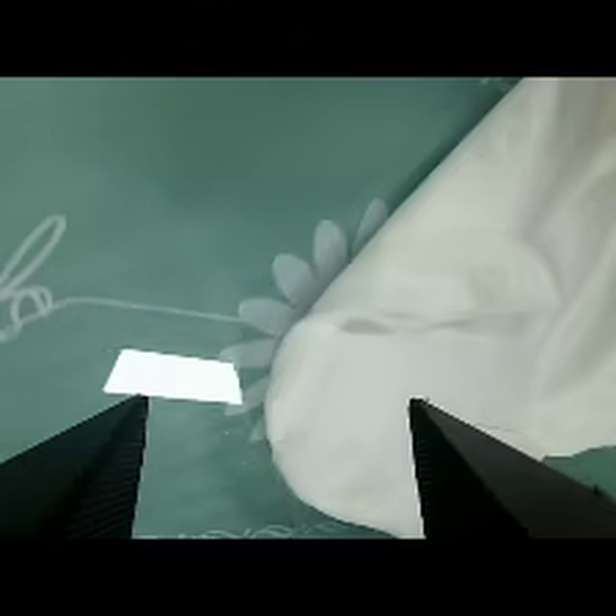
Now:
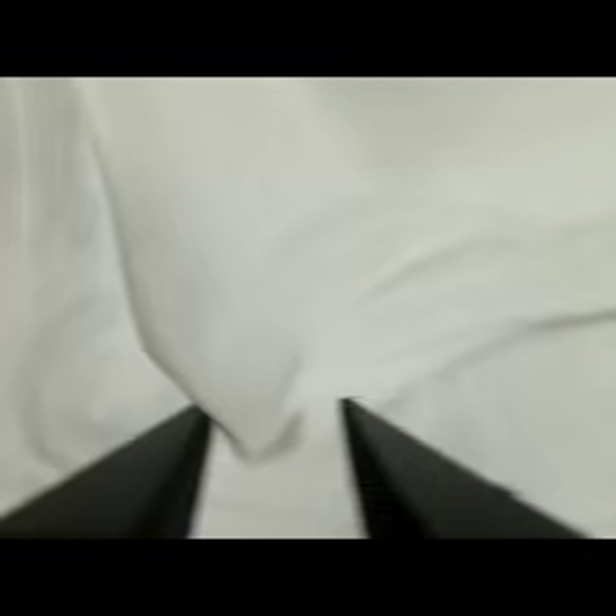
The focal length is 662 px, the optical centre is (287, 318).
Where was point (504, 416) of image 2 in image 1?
[555, 225]
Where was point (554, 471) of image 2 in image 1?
[562, 308]
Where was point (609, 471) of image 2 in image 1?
[596, 327]
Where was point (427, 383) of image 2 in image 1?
[517, 152]
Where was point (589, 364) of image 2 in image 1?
out of view
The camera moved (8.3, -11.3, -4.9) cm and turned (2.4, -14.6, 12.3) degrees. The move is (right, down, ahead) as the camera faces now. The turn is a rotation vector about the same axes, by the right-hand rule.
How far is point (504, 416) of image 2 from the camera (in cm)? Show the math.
Same point in image 1: (555, 225)
Lens distortion: small
With the camera's turn undone = (555, 225) rotated by (-2.4, 14.6, -12.3) degrees = (746, 159)
Parallax in y = 159 - 416 = -257 px
Pixels from centre = 159 - 318 = -159 px
Depth = (focal length * move down - pixels from centre * move ahead) / parallax = (662 * (-11.3) - (-159) * (-4.9)) / (-257) = (-7480.6 - 779.1) / (-257) = -8259.7 / (-257) = 32.1 cm
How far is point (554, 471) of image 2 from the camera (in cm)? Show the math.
Same point in image 1: (562, 308)
Lens distortion: small
With the camera's turn undone = (562, 308) rotated by (-2.4, 14.6, -12.3) degrees = (779, 249)
Parallax in x = 779 - 554 = 225 px
Pixels from centre = 779 - 287 = 492 px
Depth = (focal length * move right - pixels from centre * move ahead) / parallax = (662 * 8.3 - 492 * (-4.9)) / 225 = (5494.6 - (-2410.8)) / 225 = 7905.4 / 225 = 35.1 cm
